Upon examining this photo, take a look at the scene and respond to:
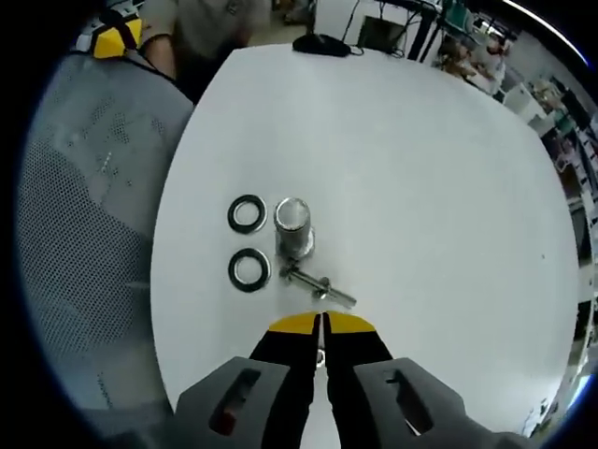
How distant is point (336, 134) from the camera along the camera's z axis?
0.203 metres

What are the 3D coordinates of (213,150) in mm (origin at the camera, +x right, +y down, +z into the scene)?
(-109, -85, 193)

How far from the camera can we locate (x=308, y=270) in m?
0.157

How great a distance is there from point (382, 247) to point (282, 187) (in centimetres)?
10.5

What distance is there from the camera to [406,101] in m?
0.237

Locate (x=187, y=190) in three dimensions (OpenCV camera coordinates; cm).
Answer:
(-12.9, -3.7, 17.7)

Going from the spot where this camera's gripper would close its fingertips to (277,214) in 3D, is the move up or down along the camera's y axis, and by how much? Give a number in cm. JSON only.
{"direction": "up", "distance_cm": 6.1}

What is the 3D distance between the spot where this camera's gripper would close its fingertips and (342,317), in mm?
32

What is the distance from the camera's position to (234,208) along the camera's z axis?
0.170m

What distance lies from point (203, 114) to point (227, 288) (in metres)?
0.230

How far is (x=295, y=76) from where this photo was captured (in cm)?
24.3

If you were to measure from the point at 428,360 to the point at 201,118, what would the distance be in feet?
1.276

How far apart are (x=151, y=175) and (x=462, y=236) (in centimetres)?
37.6

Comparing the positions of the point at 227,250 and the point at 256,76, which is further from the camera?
the point at 256,76

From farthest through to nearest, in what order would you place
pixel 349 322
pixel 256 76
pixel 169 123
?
pixel 256 76, pixel 169 123, pixel 349 322

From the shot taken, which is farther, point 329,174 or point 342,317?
point 329,174

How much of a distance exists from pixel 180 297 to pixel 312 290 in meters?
0.121

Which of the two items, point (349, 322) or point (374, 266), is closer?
point (349, 322)

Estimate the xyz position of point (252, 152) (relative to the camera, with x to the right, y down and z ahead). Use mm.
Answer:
(-60, -77, 192)

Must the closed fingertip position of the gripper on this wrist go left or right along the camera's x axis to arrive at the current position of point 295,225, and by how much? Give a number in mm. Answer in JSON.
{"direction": "left", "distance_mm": 18}

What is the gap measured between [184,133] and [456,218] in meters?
0.350

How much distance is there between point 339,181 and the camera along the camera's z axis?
0.603 ft

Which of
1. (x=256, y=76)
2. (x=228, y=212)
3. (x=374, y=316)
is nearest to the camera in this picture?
(x=374, y=316)

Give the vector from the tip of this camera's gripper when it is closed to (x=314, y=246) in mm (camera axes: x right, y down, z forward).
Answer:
(-8, -38, 35)

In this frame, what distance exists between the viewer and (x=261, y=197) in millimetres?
176

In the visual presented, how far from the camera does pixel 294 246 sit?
0.129 metres

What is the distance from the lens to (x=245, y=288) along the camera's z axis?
0.149 m
